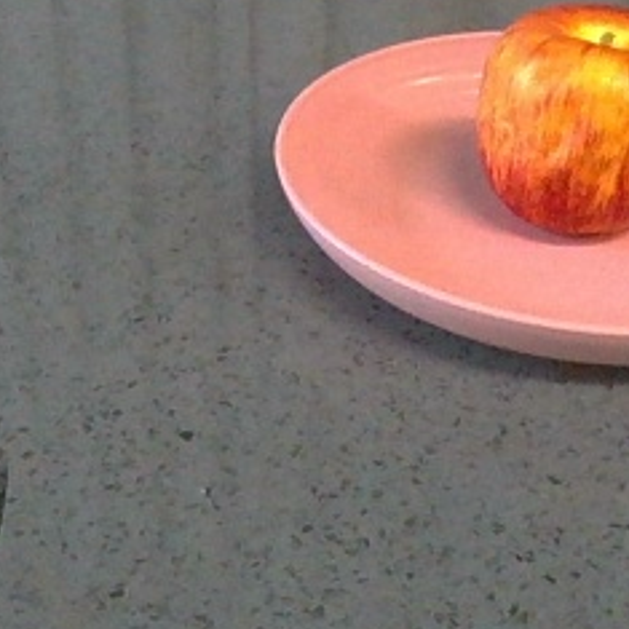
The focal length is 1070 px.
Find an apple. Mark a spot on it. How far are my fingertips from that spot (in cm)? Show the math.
Where the fingertips would meet: pixel (416, 414), depth ≈ 10.2 cm
Apple: pixel (595, 92), depth ≈ 30.0 cm
Forward = object depth - fingertip depth = 30.0 - 10.2 = 19.8 cm
Right of the fingertips ≈ 6.8 cm
Down from the fingertips ≈ -4.9 cm
Distance = √(forward² + right² + down²) = √(19.8² + 6.8² + (-4.9)²) = 21.5 cm
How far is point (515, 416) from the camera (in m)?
0.273
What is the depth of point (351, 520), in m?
0.242
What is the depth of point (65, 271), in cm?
33.1
